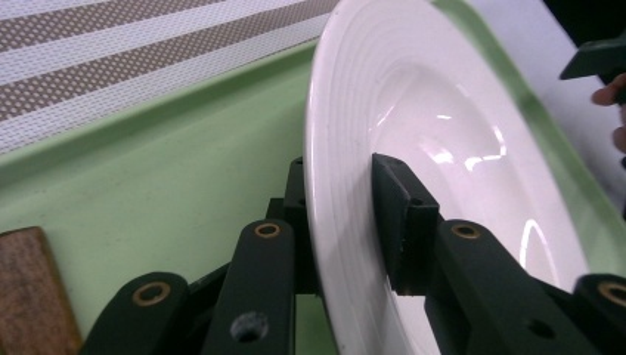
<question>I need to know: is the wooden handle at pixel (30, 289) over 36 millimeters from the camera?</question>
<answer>Yes.</answer>
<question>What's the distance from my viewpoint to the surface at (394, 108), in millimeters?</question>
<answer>Approx. 156 millimeters.</answer>
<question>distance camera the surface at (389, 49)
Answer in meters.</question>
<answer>Approx. 0.138 meters.</answer>
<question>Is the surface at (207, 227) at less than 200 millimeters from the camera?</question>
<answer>Yes.</answer>
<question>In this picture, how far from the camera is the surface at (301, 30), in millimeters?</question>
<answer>Approx. 178 millimeters.</answer>
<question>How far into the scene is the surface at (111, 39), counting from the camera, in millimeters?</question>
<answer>Approx. 126 millimeters.</answer>
